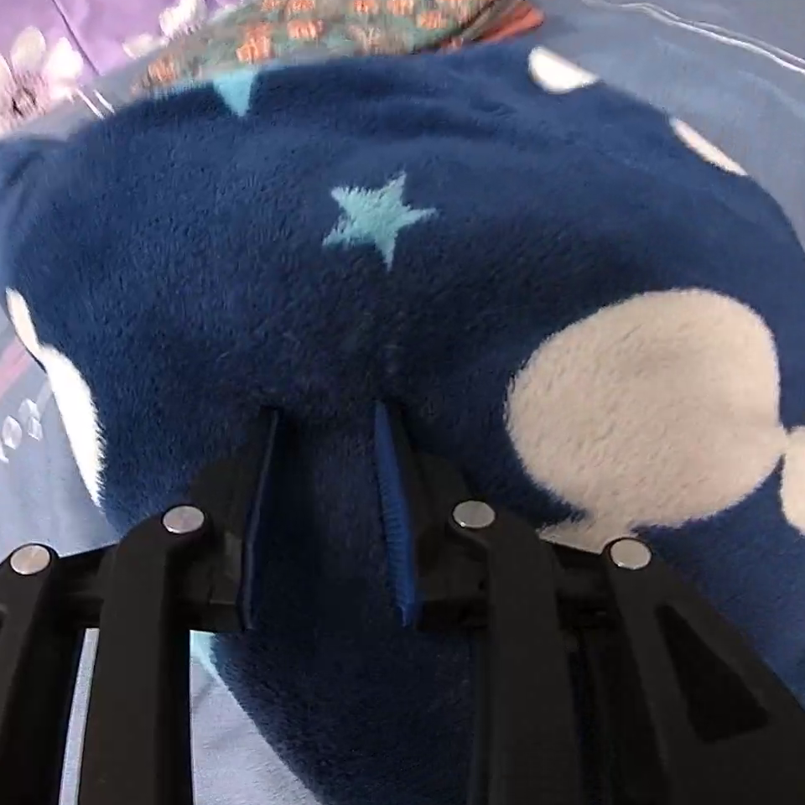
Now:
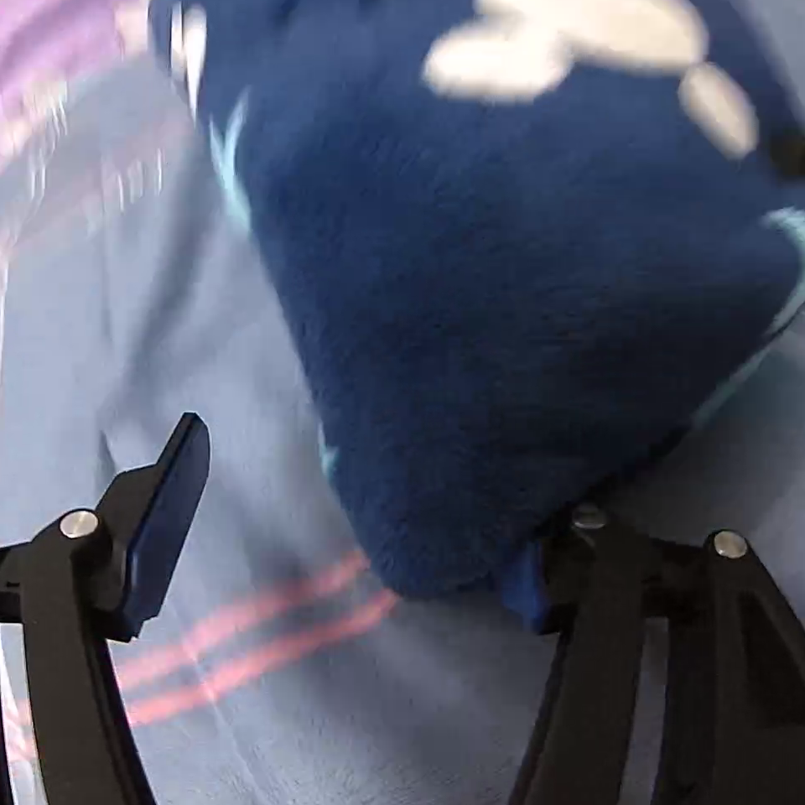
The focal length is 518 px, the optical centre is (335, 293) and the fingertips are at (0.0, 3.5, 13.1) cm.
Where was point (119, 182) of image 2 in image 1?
out of view
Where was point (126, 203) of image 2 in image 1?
[5, 448]
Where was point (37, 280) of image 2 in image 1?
out of view
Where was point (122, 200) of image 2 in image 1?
[0, 444]
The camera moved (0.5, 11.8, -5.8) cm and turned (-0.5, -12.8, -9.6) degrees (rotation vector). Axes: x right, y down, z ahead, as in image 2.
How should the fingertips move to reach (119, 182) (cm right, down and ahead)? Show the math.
Match in image 1: out of view, so can't triangulate
Depth by eye ≈ 32.7 cm
Right of the camera ≈ -14.8 cm
Down from the camera ≈ -7.6 cm
From the fingertips = (right, down, depth) - fingertips = (-14.8, -7.6, 32.7) - (0.0, 3.5, 13.1) = (-14.8, -11.1, 19.6) cm
Between the fingers? no
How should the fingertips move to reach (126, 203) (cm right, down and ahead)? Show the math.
Match in image 1: (5, 448)
Lens distortion: too large to triangulate
Depth by eye ≈ 29.7 cm
Right of the camera ≈ -12.9 cm
Down from the camera ≈ -5.5 cm
From the fingertips = (right, down, depth) - fingertips = (-12.9, -5.5, 29.7) - (0.0, 3.5, 13.1) = (-12.9, -9.0, 16.6) cm
Between the fingers? no
